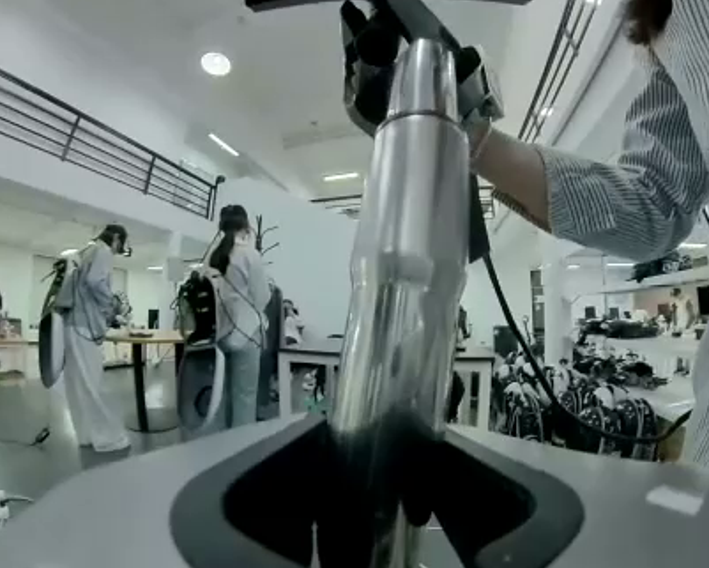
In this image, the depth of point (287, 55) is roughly 4.11 meters.
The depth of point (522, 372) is 2.01 meters.
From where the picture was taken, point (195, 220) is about 4.98 meters away.
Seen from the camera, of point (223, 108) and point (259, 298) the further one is point (223, 108).
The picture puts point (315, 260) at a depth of 4.41 meters.
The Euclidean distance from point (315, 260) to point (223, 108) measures 4.34 meters.
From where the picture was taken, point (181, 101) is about 4.52 meters away.
